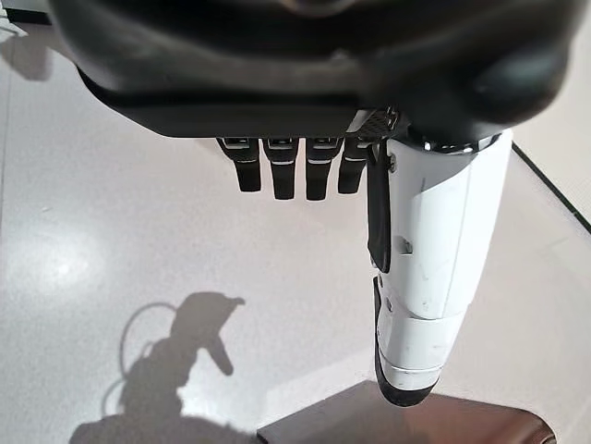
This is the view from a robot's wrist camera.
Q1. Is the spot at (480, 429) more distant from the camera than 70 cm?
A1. No

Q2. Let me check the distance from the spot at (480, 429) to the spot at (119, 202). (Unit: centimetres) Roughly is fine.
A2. Approximately 75 cm

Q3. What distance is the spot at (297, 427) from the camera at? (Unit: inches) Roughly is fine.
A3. Approximately 21 in

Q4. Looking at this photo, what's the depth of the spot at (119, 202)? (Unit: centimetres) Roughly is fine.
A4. Approximately 66 cm

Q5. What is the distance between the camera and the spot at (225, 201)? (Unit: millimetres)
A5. Approximately 758 mm

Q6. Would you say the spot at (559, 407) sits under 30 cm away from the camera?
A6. No

